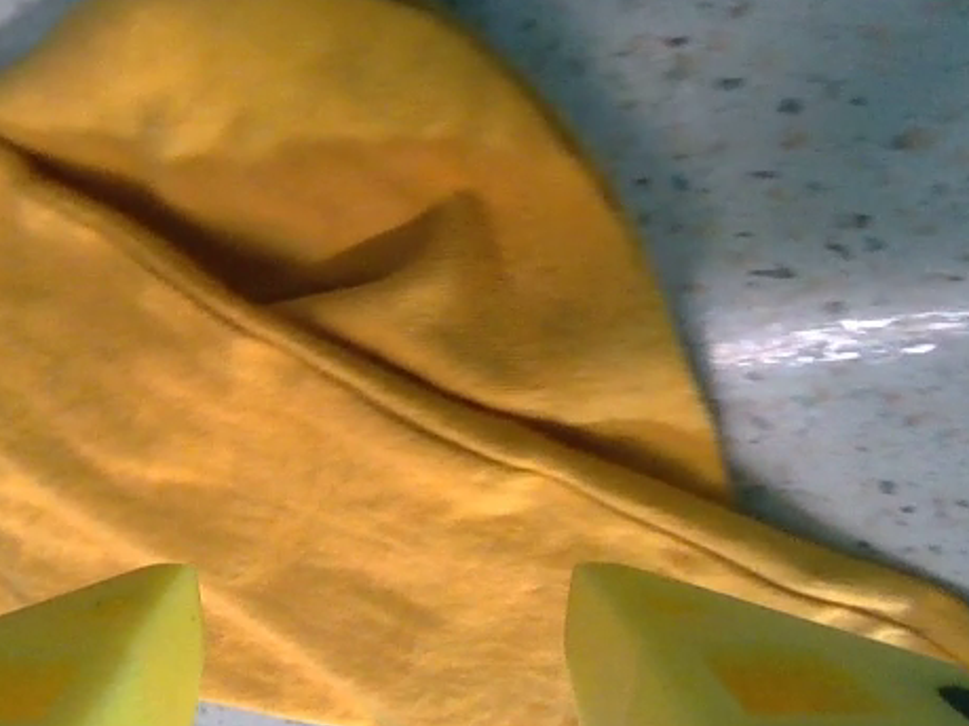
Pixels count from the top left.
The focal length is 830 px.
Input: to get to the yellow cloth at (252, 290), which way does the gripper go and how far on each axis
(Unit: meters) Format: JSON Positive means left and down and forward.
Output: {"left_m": 0.021, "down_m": -0.013, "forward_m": 0.054}
